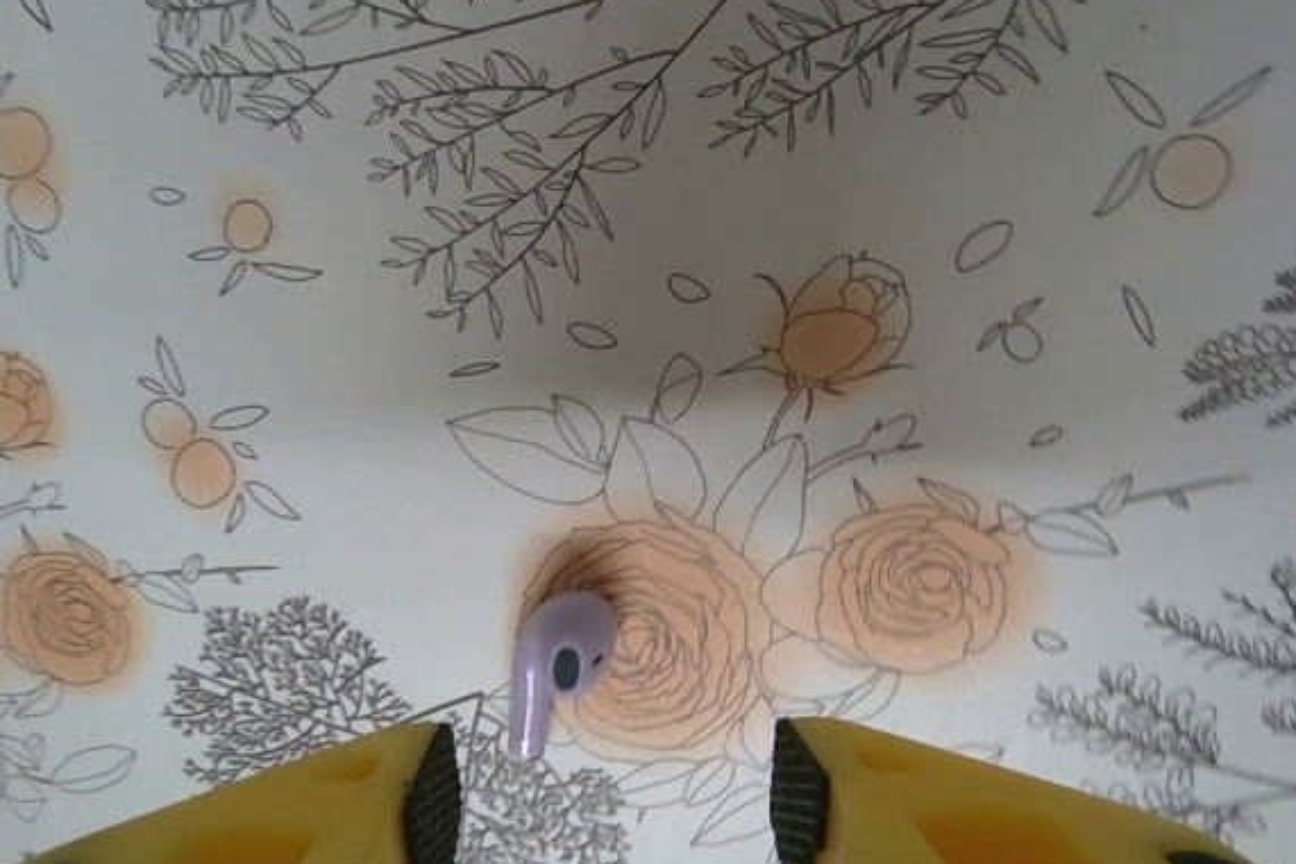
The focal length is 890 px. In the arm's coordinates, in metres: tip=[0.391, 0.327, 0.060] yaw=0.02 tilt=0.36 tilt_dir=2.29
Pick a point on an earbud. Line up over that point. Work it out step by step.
Earbud: pixel (559, 670)
Spot straight below the gripper: (680, 608)
Offset right in the picture: about -0.015 m
Offset up in the picture: about -0.006 m
Picture right, in the arm's axes = (cos(yaw), sin(yaw)) = (cos(0.02), sin(0.02)) = (1.000, 0.020)
Picture up, in the arm's axes = (-sin(yaw), cos(yaw)) = (-0.020, 1.000)
Move = offset right * picture right + offset up * picture up = -0.015 * (1.000, 0.020) + (-0.006) * (-0.020, 1.000) = (-0.015, -0.006) m
Goal = tip + move = (0.391, 0.327) + (-0.015, -0.006) = (0.376, 0.321) m
Distance to move = sqrt((-0.015)^2 + (-0.006)^2) = 0.016 m
Already lined up (within 0.02 m)? 0.016 < 0.02, so yes
